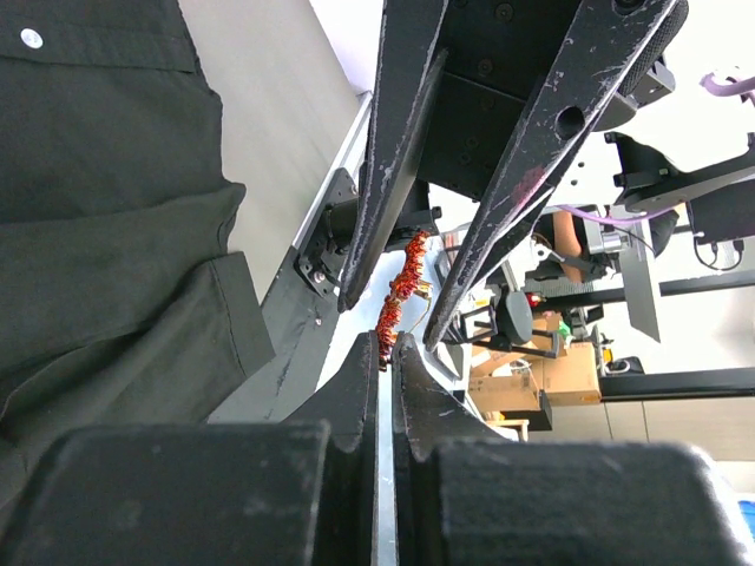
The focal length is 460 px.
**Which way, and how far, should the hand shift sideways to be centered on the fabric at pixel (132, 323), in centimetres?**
Left by 18.1 centimetres.

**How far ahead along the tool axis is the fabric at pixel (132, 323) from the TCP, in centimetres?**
10.5 centimetres.

